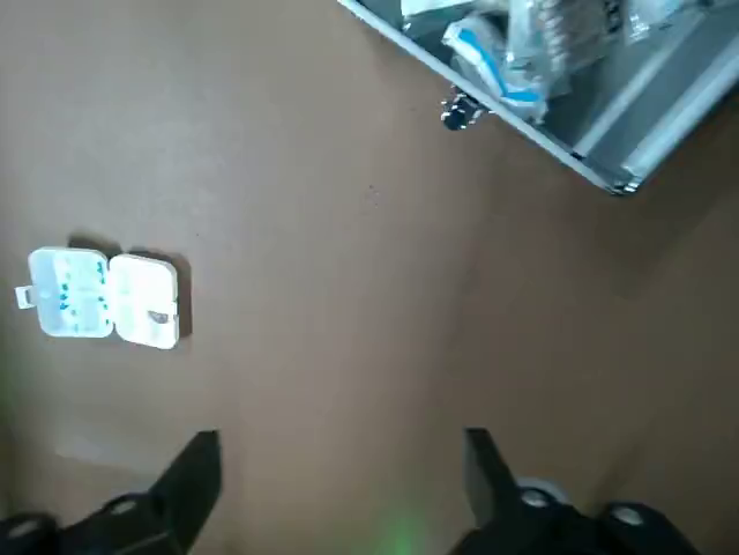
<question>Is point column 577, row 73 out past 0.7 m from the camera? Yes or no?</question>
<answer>No.</answer>
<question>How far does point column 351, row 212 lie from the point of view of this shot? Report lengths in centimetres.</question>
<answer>45.2 cm.</answer>
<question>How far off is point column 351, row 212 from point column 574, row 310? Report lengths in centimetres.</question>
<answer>25.2 cm.</answer>
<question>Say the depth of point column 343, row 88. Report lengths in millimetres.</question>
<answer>406 mm.</answer>
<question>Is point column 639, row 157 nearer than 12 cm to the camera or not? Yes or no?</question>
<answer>No.</answer>
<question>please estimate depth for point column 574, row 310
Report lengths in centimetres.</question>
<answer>46.4 cm.</answer>
